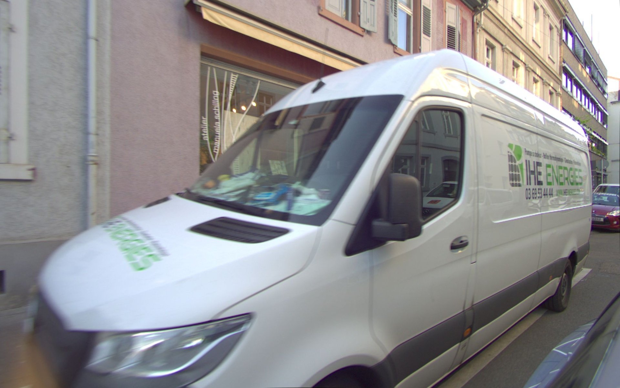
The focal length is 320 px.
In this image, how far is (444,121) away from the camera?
2306mm

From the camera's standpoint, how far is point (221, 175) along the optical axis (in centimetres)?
257

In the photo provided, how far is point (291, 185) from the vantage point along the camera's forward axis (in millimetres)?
1890

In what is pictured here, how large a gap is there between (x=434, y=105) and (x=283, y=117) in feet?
3.36

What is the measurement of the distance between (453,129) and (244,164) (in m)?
1.40

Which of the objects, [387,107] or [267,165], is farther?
[267,165]

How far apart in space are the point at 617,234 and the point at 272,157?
48.2 feet

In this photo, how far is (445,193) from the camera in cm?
209

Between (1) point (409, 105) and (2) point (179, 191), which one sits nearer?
(1) point (409, 105)

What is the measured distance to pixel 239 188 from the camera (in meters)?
1.90

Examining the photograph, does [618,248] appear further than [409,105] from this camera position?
Yes

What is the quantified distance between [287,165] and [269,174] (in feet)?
0.90

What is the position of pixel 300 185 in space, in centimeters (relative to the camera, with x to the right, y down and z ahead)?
(-3, -3, 179)

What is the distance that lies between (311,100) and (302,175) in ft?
1.94

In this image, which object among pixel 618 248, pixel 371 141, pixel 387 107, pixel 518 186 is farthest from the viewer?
pixel 618 248

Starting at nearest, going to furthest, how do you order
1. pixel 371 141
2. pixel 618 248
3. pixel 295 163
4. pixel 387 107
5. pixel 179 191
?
pixel 371 141 < pixel 387 107 < pixel 295 163 < pixel 179 191 < pixel 618 248

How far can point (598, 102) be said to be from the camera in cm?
2943

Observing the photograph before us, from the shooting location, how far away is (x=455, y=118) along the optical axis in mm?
2175

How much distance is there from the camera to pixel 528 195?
9.58 ft

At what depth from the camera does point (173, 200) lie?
7.64ft

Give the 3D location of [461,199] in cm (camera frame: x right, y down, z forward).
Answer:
(103, 6, 213)

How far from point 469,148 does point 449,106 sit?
306mm

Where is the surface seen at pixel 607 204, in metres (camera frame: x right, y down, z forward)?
(11.80, 0.53, 12.54)
